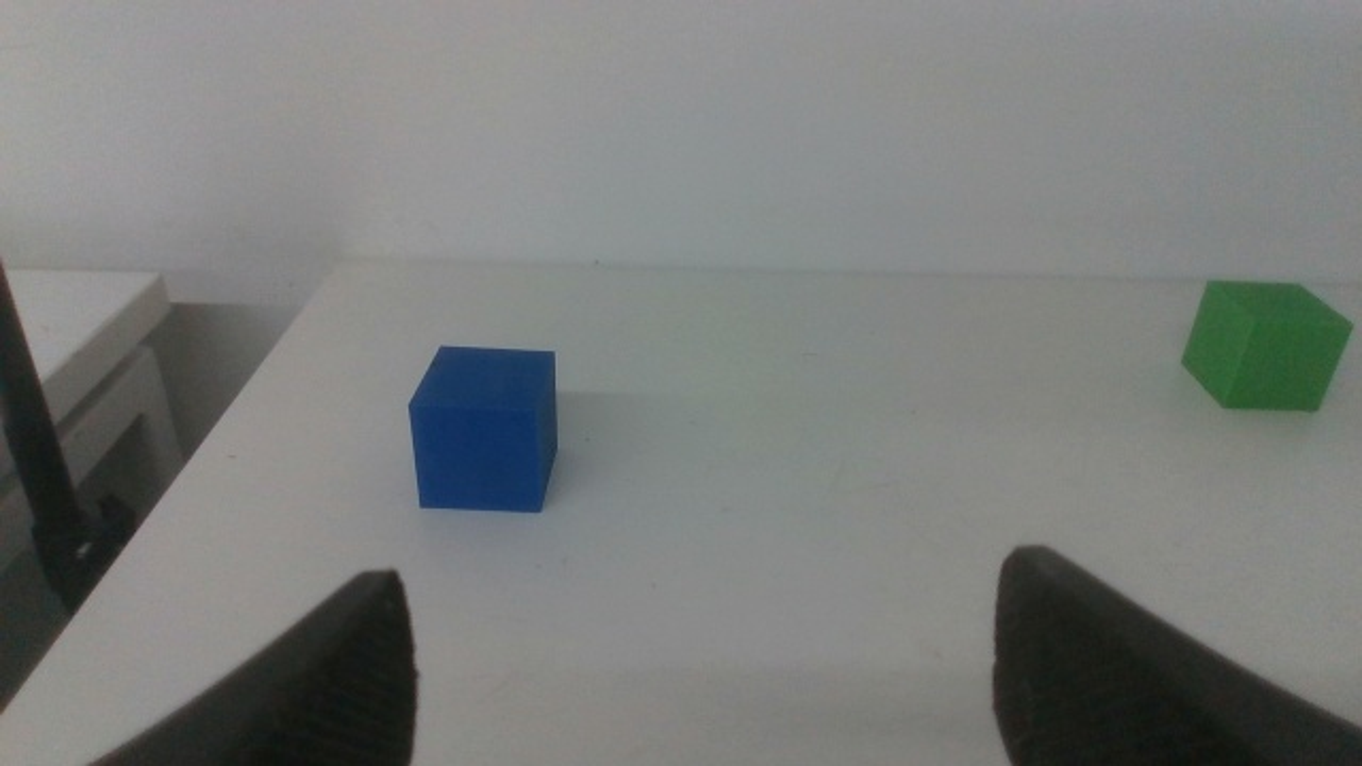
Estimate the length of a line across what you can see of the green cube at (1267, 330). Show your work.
True size ≈ 6.8 cm
Edge pixels: (1264, 407), (1270, 283)
Apparent size = √((1270 - 1264)² + (407 - 283)²) = 124 px
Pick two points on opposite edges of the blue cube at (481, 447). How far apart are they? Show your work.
True size ≈ 6.8 cm
Edge pixels: (479, 507), (486, 350)
Apparent size = √((486 - 479)² + (507 - 350)²) = 157 px
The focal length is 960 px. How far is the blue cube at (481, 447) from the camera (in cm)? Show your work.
Distance = focal length × true size / apparent size = 960 × 6.8 / 157 = 41.6 cm
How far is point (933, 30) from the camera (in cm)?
57.8
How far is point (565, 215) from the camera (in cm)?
63.7
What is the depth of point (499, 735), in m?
0.314
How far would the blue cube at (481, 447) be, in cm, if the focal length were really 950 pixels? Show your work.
Distance = focal length × true size / apparent size = 950 × 6.8 / 157 = 41.1 cm
